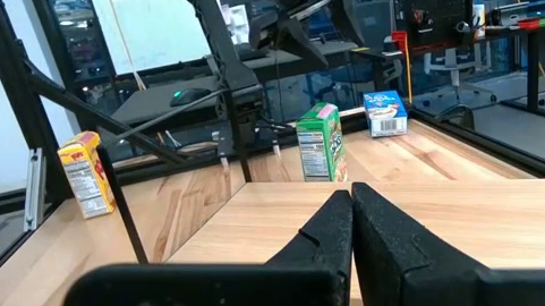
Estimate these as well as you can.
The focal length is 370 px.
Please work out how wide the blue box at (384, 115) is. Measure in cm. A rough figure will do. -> Approx. 7 cm
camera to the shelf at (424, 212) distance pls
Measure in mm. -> Approx. 378 mm
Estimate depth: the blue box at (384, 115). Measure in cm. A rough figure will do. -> Approx. 72 cm
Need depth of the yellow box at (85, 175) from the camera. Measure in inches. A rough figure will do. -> Approx. 22 in
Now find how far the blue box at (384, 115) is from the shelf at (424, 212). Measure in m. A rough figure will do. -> Approx. 0.36 m
